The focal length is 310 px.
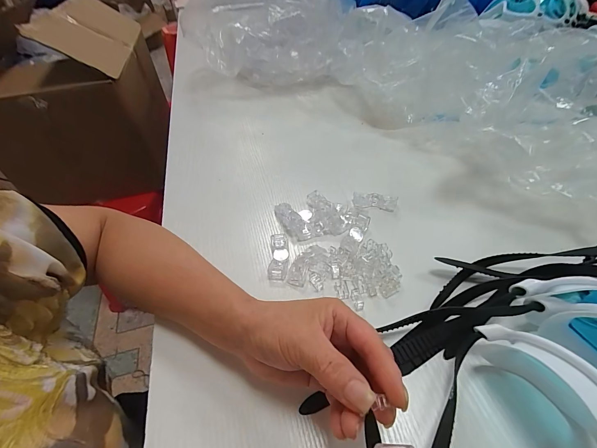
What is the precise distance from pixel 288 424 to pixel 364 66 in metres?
0.508

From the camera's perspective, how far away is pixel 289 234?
35.3cm

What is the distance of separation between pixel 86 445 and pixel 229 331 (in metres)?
0.121

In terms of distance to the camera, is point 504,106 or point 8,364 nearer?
point 8,364

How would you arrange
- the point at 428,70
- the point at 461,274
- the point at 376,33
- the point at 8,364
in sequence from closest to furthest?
the point at 8,364, the point at 461,274, the point at 428,70, the point at 376,33

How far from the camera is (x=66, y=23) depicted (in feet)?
2.567

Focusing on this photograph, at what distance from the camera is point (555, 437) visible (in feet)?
0.679

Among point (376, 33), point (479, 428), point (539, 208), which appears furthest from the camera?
point (376, 33)

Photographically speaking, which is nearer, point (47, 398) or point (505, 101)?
point (47, 398)

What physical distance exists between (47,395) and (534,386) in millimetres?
339

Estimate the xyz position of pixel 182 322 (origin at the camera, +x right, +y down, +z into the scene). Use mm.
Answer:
(-99, 83, 262)

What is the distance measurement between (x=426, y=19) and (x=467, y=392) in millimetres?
504

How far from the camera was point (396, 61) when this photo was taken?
0.486 m

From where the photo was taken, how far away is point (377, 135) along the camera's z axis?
49.8 cm

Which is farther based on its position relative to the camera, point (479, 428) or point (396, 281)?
point (396, 281)

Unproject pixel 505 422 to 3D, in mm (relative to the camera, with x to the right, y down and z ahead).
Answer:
(147, 140, 218)

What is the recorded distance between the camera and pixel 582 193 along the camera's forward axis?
1.122ft

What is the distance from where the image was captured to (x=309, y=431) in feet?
0.717

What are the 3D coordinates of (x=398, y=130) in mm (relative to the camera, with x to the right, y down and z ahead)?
(162, -152, 500)

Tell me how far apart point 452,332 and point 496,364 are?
3.8 centimetres

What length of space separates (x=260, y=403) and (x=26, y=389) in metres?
0.149

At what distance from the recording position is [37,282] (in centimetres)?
21.9

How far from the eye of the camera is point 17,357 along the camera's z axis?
20.2cm
